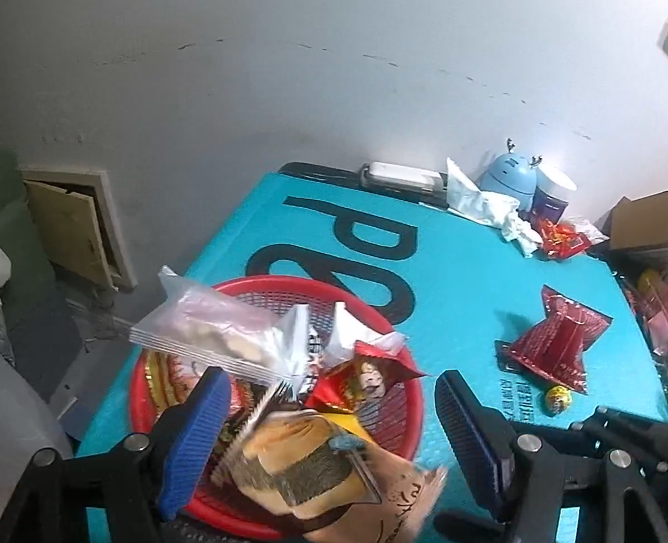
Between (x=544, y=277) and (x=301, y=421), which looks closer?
(x=301, y=421)

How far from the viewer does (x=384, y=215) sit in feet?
1.464

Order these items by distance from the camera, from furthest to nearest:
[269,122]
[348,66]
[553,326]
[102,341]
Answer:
[102,341]
[269,122]
[348,66]
[553,326]

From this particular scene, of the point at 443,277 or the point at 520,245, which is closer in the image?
the point at 443,277

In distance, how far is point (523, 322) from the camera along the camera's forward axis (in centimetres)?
33.8

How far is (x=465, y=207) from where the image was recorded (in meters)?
0.471

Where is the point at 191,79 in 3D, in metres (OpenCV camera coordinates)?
(-0.242, -0.332, 0.491)

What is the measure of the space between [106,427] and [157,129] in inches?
22.11

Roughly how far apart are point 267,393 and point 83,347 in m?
1.191

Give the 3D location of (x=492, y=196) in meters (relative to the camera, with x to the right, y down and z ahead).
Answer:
(0.227, -0.109, 0.453)

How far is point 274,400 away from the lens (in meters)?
0.178

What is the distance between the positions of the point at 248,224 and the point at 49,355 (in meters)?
0.943

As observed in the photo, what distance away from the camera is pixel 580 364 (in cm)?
26.1

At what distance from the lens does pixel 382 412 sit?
0.664 feet

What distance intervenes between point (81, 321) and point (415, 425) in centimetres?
130.5

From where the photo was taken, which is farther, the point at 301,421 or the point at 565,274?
the point at 565,274

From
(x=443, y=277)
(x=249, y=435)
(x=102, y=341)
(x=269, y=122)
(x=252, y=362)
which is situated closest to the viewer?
(x=249, y=435)

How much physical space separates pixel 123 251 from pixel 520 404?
90.4cm

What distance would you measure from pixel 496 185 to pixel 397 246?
0.208 m

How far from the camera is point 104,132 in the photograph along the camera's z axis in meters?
0.570

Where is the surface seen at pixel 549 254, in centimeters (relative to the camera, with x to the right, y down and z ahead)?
(31.0, -2.7, 42.9)

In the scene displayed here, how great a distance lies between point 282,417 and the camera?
0.160 meters

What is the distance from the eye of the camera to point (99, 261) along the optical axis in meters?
0.766
